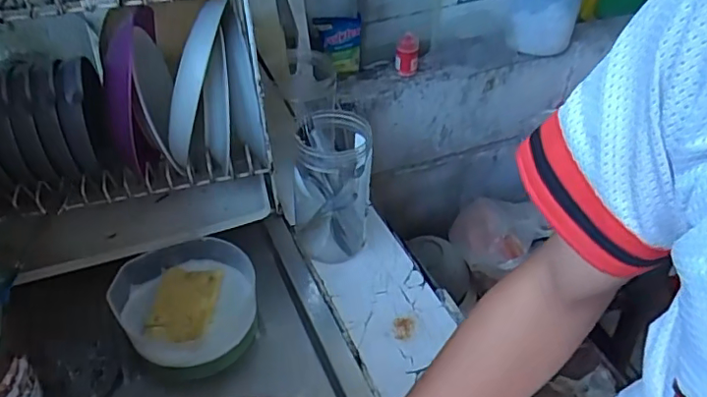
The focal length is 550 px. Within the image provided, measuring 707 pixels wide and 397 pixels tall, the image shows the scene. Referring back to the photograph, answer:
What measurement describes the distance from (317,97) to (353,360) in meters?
0.361

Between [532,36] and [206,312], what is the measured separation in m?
0.866

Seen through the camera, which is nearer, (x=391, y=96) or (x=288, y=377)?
(x=288, y=377)

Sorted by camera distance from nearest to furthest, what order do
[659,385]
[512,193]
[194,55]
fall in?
1. [659,385]
2. [194,55]
3. [512,193]

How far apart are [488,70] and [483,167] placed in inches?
10.66

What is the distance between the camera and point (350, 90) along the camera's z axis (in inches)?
41.07

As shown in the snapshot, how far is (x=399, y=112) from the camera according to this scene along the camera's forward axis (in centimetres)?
109.2

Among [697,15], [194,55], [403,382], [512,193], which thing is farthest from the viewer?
[512,193]

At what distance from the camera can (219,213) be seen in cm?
72.6

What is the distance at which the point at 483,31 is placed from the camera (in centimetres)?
117.3

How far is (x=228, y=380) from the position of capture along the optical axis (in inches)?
22.59

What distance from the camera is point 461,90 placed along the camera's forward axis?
44.17 inches

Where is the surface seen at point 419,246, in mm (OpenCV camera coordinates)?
(121, 88, 1024)

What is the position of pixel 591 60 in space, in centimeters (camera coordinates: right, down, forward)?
(52.1, -30.3, 122.0)

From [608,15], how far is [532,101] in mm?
274

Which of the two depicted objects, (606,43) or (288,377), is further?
(606,43)

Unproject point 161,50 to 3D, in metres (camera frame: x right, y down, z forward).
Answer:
(-0.271, -0.209, 0.765)

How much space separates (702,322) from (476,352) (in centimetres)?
19.1

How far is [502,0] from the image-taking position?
45.55 inches

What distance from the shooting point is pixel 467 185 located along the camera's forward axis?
1.322 meters

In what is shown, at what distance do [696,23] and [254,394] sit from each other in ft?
1.629

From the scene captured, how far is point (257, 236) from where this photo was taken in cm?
68.9

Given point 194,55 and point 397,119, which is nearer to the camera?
point 194,55
